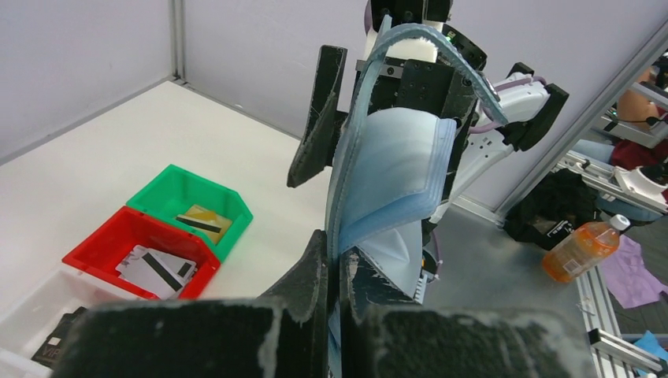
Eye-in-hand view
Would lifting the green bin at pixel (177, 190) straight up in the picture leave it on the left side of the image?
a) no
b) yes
b

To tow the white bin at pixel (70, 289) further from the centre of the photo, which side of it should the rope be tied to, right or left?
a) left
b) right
a

